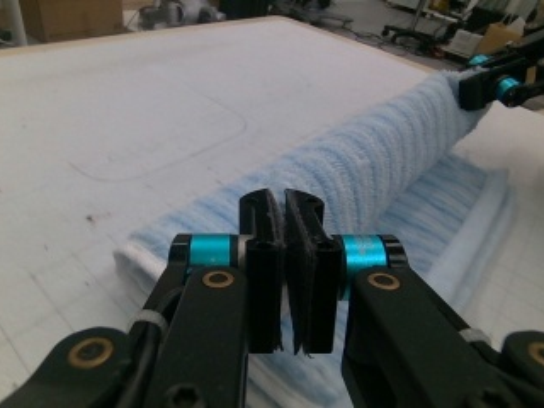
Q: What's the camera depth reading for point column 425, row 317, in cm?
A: 6.4 cm
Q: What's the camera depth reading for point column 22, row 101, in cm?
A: 27.2 cm
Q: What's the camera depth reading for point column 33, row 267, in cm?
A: 16.1 cm
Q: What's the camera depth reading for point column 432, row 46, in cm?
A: 331.3 cm
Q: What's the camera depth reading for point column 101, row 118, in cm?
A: 27.3 cm
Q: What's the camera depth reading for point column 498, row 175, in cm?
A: 31.8 cm
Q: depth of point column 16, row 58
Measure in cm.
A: 32.7 cm
